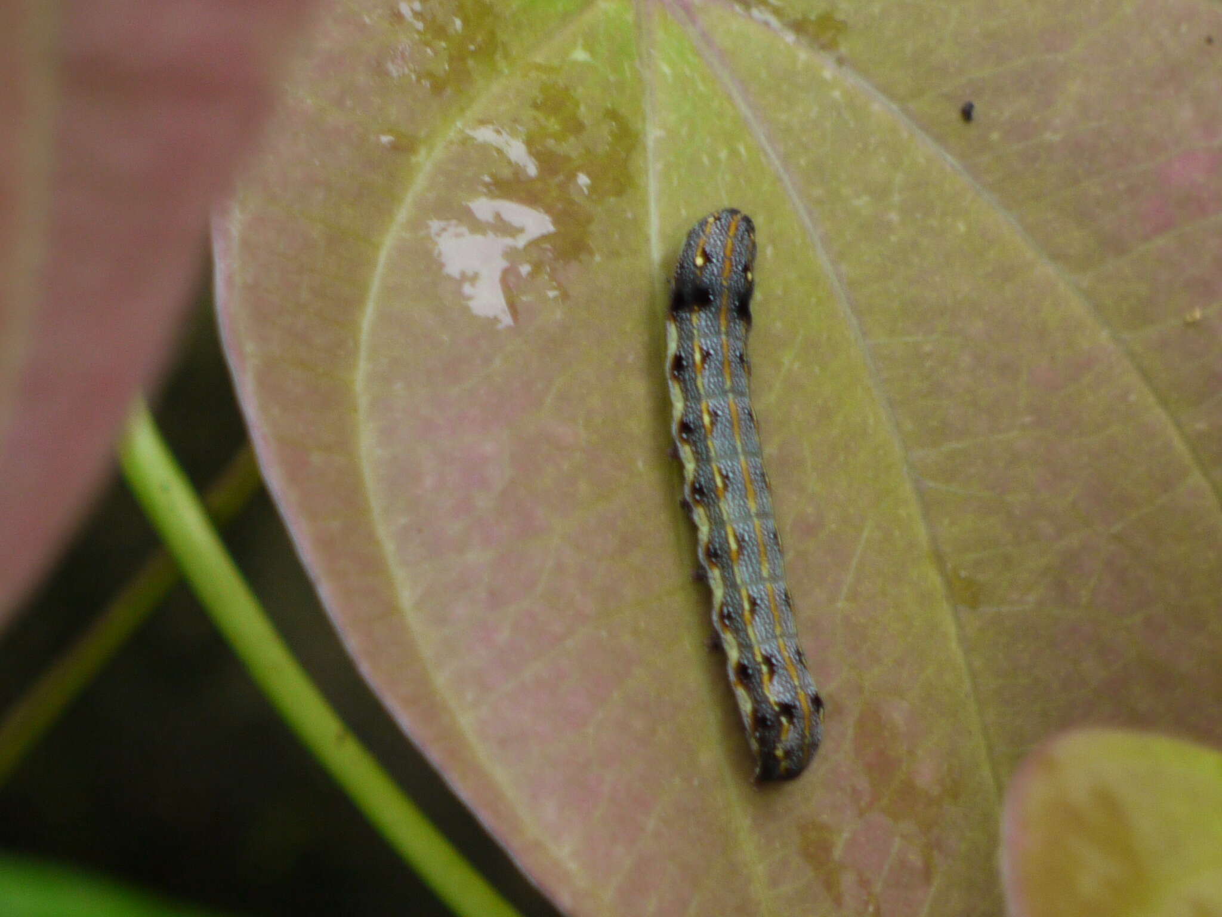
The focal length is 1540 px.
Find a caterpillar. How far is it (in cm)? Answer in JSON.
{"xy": [734, 493], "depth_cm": 8.9}
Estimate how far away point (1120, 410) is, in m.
0.09
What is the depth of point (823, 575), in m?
0.09
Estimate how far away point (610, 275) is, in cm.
8.4
